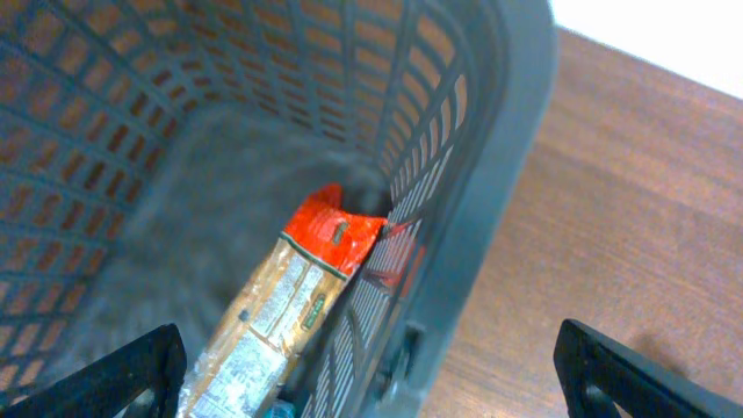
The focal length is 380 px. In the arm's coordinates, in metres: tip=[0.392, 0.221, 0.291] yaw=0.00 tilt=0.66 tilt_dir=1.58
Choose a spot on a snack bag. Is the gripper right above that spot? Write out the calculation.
Snack bag: pixel (280, 308)
Going straight down, the gripper lands at: (373, 301)
Gap right in the picture: about -0.079 m
Gap up in the picture: about -0.004 m
Picture right, in the arm's axes = (cos(yaw), sin(yaw)) = (cos(0.00), sin(0.00)) = (1.000, 0.000)
Picture up, in the arm's axes = (-sin(yaw), cos(yaw)) = (0.000, 1.000)
Move = gap right * picture right + gap up * picture up = -0.079 * (1.000, 0.000) + (-0.004) * (0.000, 1.000) = (-0.079, -0.004) m
Goal = tip + move = (0.392, 0.221) + (-0.079, -0.004) = (0.313, 0.217) m
Length of the move = sqrt((-0.079)^2 + (-0.004)^2) = 0.079 m
Lined up (within 0.02 m)? 0.079 >= 0.02, so no
